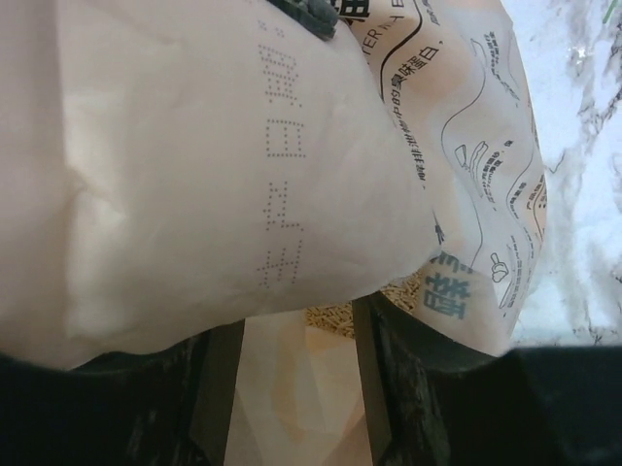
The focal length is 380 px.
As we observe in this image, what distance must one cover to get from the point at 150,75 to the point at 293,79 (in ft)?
0.080

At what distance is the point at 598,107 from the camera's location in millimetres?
251

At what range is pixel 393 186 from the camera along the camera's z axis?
3.37 inches

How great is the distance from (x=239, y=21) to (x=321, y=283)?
0.170ft

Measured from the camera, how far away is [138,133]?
0.055 meters

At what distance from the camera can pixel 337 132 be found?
7.5cm

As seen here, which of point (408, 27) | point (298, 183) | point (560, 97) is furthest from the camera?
point (560, 97)

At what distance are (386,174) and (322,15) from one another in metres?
0.034

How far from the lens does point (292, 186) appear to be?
69 mm

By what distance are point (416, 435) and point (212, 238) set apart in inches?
1.85

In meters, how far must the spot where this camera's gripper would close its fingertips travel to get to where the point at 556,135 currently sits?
0.221

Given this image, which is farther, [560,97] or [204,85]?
[560,97]

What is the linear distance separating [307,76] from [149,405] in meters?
0.064

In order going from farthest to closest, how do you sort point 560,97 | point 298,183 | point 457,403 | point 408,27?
point 560,97 > point 408,27 > point 298,183 > point 457,403

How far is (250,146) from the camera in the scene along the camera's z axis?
0.064 metres

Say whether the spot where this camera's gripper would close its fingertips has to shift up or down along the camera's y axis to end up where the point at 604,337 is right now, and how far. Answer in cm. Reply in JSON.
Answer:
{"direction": "down", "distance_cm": 4.9}

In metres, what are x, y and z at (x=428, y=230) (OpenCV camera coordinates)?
(0.029, -0.001, 0.097)

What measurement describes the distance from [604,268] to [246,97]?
28.2cm

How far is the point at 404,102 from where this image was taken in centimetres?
11.4

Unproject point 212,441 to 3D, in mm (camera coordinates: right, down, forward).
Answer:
(-26, 54, 99)

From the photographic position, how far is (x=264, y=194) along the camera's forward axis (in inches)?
2.61

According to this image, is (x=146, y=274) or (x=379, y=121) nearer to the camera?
(x=146, y=274)

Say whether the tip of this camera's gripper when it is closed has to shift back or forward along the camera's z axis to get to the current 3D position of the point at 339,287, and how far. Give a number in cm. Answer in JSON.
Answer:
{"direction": "back", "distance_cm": 6.3}

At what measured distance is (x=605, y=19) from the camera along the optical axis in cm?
25.0

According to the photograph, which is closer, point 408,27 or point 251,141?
point 251,141

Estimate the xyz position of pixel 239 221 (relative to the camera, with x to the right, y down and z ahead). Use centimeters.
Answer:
(-1.2, -0.2, 6.5)

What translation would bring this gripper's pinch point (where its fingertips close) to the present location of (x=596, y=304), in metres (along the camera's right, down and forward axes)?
(0.196, 0.027, 0.104)
